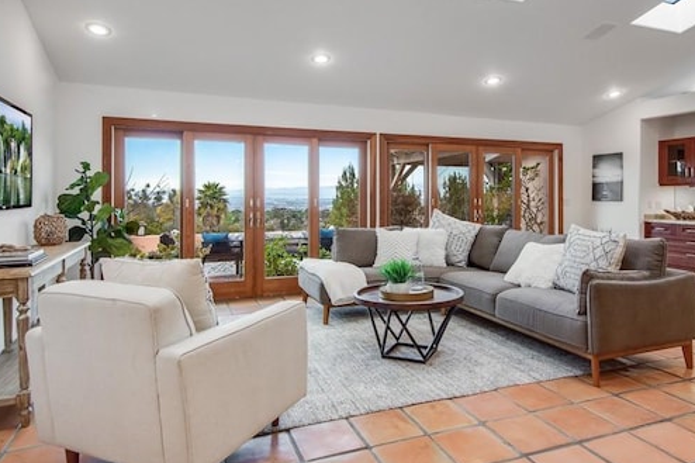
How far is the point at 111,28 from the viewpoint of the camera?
12.7ft

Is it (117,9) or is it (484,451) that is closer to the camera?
(484,451)

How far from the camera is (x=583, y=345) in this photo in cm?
279

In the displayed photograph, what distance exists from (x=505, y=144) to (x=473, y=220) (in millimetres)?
1194

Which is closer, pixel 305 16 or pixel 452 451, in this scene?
pixel 452 451

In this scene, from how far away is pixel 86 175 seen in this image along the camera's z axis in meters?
4.66

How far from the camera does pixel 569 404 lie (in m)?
2.49

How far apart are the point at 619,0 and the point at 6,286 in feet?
15.7

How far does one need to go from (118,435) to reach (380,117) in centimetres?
489

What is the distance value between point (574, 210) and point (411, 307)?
5071 mm

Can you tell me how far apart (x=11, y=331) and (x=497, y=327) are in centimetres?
362

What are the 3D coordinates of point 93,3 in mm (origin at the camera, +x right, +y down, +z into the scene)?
(-1903, -1713, 3539)

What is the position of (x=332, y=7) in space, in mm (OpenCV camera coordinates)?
(-115, -1813, 3745)

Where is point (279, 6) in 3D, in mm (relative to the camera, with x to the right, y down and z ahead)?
(-539, -1794, 3698)

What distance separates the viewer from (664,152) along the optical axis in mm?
6076

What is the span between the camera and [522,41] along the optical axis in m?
4.44

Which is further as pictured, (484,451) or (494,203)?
(494,203)

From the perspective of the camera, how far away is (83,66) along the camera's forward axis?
4.46 m

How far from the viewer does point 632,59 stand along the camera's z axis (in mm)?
4916

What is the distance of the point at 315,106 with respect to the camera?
5.59 meters

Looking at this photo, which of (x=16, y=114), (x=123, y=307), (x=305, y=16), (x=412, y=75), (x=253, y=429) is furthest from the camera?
(x=412, y=75)

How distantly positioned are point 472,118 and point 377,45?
2413 mm

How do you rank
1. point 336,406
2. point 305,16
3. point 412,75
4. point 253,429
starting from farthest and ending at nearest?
point 412,75
point 305,16
point 336,406
point 253,429
